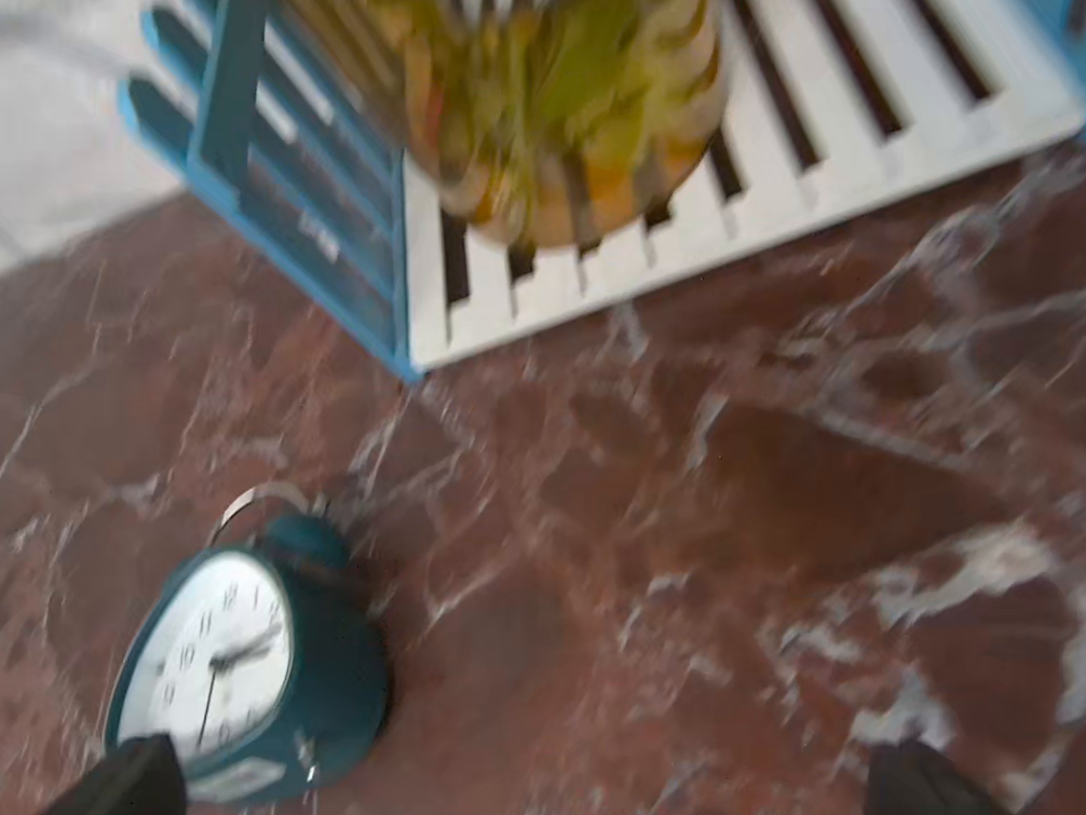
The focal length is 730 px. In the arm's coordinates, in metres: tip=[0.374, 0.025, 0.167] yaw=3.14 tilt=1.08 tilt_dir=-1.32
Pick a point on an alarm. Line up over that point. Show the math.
Alarm: at (256, 668)
Where the gripper would land: (741, 811)
Error right in the picture ≈ -0.153 m
Error up in the picture ≈ 0.040 m
Picture right, in the arm's axes = (cos(yaw), sin(yaw)) = (cos(3.14), sin(3.14)) = (-1.000, 0.002)
Picture up, in the arm's axes = (-sin(yaw), cos(yaw)) = (-0.002, -1.000)
Move = error right · picture right + error up · picture up = -0.153 · (-1.000, 0.002) + 0.040 · (-0.002, -1.000) = (0.153, -0.040) m
Target = tip + move = (0.374, 0.025) + (0.153, -0.040) = (0.527, -0.015) m
Length of the move = √(0.153² + (-0.040)²) = 0.158 m
Lined up to begin with (within 0.02 m)? 0.158 ≥ 0.02, so no
